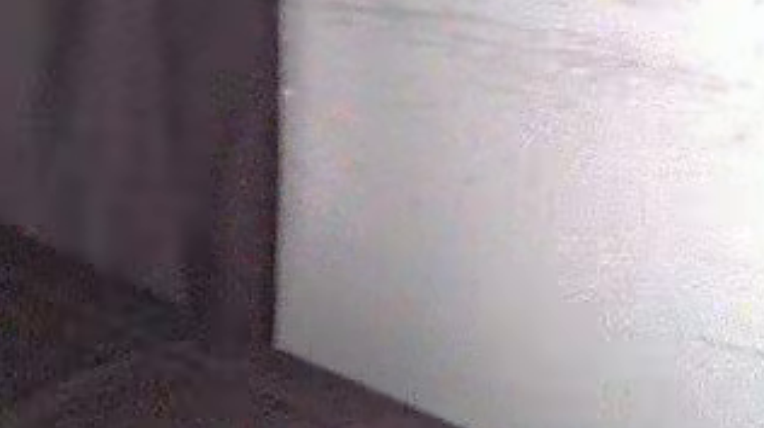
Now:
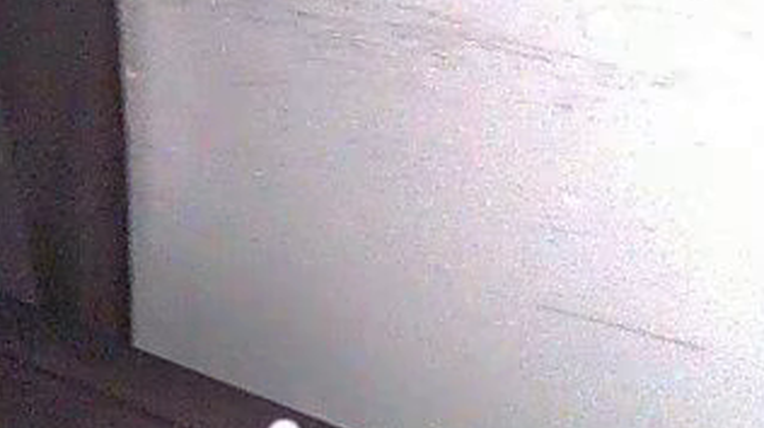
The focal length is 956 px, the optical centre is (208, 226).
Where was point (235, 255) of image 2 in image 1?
[382, 271]
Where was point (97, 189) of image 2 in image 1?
[250, 201]
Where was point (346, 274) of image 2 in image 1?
[496, 295]
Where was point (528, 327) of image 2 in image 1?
[685, 358]
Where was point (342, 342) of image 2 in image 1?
[487, 362]
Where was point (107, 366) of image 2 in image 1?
[279, 372]
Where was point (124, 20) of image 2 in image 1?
[283, 38]
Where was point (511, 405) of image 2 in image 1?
out of view
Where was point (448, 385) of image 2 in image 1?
[596, 411]
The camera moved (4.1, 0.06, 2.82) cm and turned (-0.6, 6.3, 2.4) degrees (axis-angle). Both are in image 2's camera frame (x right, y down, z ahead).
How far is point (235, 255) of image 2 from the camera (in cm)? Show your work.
In image 1: (382, 271)
Lens distortion: small
Without the rotation = (382, 271) rotated by (0.6, -6.3, -2.4) degrees = (277, 255)
Parallax in x = 277 - 235 = 42 px
Pixels from centre = 277 - 208 = 69 px
Depth = (focal length · move right - pixels from centre · move ahead) / parallax = (956 · 4.1 - 69 · 2.82) / 42 = (3919.6 - 194.58) / 42 = 3725.02 / 42 = 88.7 cm
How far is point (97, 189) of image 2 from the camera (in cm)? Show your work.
In image 1: (250, 201)
Lens distortion: small
Without the rotation = (250, 201) rotated by (0.6, -6.3, -2.4) degrees = (143, 191)
Parallax in x = 143 - 97 = 46 px
Pixels from centre = 143 - 208 = -65 px
Depth = (focal length · move right - pixels from centre · move ahead) / parallax = (956 · 4.1 - (-65) · 2.82) / 46 = (3919.6 - (-183.3)) / 46 = 4102.9 / 46 = 89.2 cm
